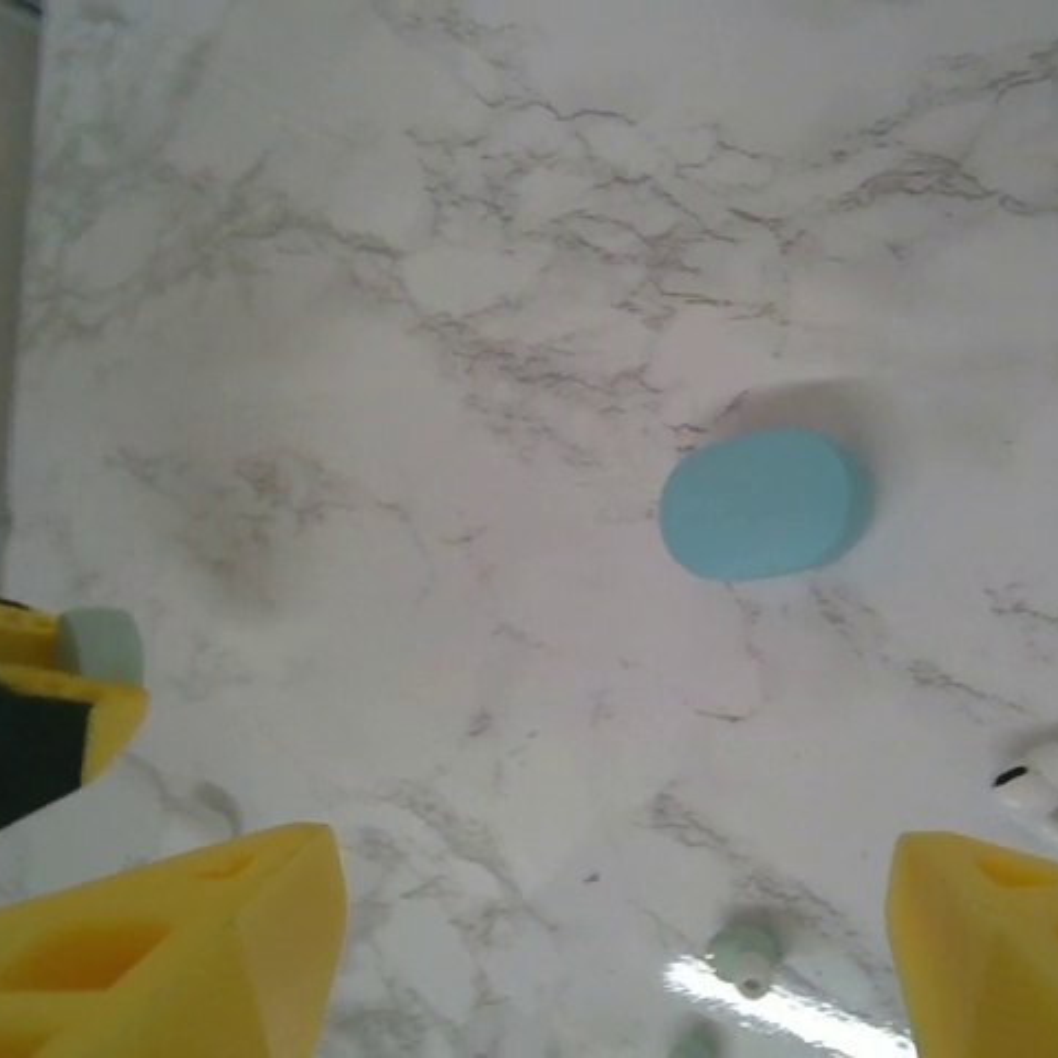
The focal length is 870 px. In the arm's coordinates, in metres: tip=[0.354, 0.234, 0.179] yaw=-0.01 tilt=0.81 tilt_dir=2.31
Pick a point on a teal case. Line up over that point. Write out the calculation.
Teal case: pixel (765, 503)
Where the gripper would land: (984, 724)
Offset right in the picture: about -0.051 m
Offset up in the picture: about 0.059 m
Picture right, in the arm's axes = (cos(yaw), sin(yaw)) = (cos(-0.01), sin(-0.01)) = (1.000, -0.010)
Picture up, in the arm's axes = (-sin(yaw), cos(yaw)) = (0.010, 1.000)
Move = offset right * picture right + offset up * picture up = -0.051 * (1.000, -0.010) + 0.059 * (0.010, 1.000) = (-0.050, 0.060) m
New position = tip + move = (0.354, 0.234) + (-0.050, 0.060) = (0.304, 0.294) m
Distance to move = sqrt((-0.050)^2 + 0.060^2) = 0.078 m
Lined up before the move (within 0.02 m)? 0.078 >= 0.02, so no
